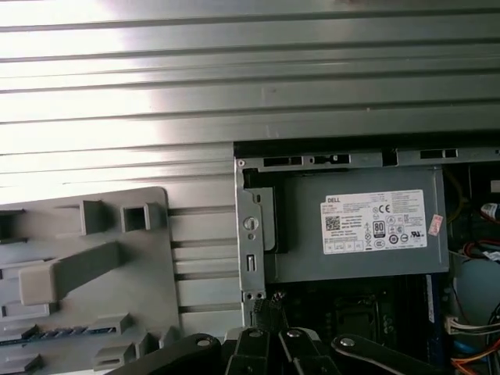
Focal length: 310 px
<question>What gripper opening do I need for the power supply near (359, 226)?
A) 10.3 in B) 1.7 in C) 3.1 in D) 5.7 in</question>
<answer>C</answer>
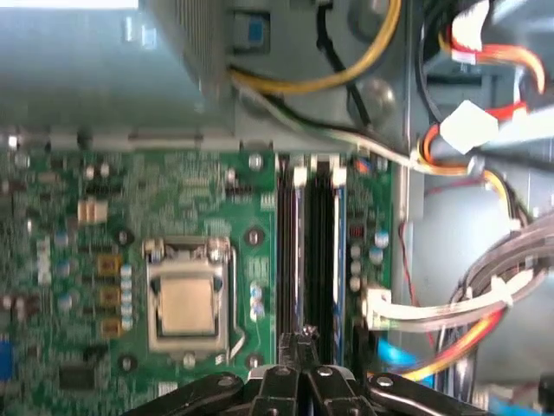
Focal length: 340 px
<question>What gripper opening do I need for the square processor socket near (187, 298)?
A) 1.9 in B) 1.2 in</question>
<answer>B</answer>
